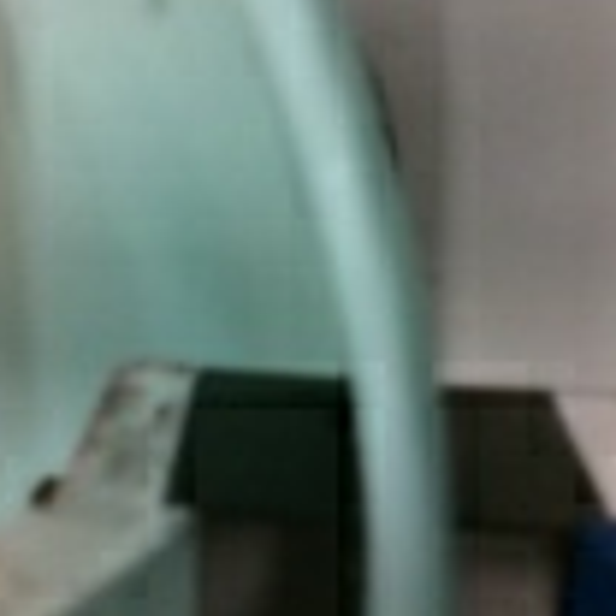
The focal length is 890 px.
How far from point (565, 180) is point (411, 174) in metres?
0.034

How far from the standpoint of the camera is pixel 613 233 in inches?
7.77

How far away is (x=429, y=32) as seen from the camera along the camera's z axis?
19.1 centimetres

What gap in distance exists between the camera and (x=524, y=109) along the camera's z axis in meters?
0.192

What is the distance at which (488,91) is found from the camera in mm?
192

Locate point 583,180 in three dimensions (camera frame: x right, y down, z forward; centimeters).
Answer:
(6.0, -2.8, 19.5)

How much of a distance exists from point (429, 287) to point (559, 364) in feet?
0.119

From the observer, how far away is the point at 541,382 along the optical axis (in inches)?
8.48

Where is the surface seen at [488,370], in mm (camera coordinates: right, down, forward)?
(44, 15, 218)

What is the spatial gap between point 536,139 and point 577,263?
3.0cm

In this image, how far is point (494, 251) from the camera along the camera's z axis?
0.677 ft

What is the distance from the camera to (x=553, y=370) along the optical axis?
0.701 feet

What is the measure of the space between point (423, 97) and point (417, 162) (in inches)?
0.57

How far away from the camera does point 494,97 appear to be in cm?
19.2

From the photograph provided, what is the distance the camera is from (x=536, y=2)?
18.3cm

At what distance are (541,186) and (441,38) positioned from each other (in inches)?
1.53

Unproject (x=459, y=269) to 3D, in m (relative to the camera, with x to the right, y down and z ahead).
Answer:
(0.036, -0.009, 0.210)
